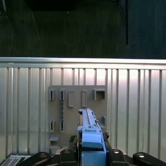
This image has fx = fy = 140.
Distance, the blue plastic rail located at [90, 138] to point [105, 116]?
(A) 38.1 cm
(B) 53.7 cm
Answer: A
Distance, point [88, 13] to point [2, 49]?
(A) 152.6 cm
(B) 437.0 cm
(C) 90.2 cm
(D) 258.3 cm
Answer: C
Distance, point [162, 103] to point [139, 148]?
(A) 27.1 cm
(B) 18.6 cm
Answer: B
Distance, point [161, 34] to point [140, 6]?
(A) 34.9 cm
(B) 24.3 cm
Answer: A
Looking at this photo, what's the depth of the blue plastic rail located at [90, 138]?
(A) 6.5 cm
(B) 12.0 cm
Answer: B
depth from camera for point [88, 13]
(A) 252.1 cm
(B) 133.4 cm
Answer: B
